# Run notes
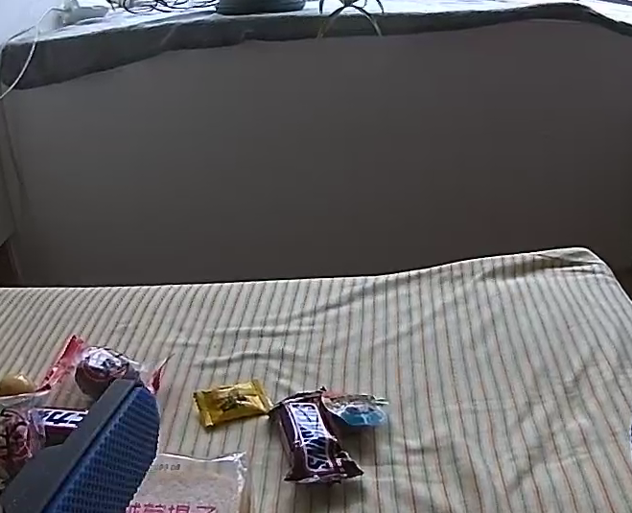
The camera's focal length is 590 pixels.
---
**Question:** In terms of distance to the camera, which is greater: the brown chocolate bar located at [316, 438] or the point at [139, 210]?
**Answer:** the point at [139, 210]

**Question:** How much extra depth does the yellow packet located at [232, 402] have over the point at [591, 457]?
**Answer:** 2.7in

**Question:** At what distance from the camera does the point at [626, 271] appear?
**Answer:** 37.6in

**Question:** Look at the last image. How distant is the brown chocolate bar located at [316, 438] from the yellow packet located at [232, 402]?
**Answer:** 2.8in

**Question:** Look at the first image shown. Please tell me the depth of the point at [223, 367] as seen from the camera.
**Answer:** 16.2in

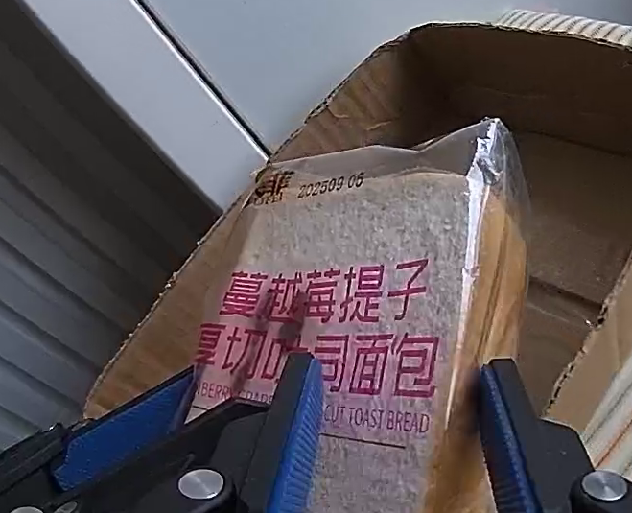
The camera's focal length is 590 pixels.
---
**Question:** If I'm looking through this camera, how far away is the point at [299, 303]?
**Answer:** 5.3in

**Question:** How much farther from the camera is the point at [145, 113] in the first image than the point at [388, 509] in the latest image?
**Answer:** 29.7in

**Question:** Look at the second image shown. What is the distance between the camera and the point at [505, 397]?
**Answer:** 3.9in

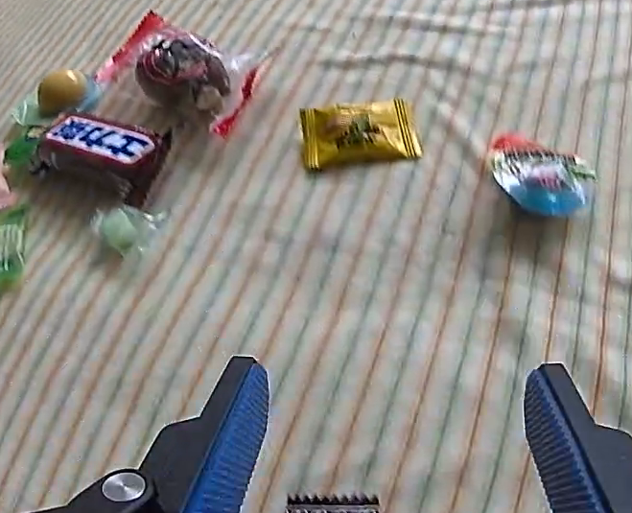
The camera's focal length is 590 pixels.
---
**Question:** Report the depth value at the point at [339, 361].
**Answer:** 7.6in

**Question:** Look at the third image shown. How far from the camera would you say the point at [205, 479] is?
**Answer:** 3.3in

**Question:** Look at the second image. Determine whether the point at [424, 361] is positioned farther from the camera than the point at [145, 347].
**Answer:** nope

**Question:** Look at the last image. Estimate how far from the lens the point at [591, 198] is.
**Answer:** 8.3in

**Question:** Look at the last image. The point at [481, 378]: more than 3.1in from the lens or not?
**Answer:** yep

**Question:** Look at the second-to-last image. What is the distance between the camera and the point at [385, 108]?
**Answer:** 11.8in

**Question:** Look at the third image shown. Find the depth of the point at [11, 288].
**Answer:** 9.1in

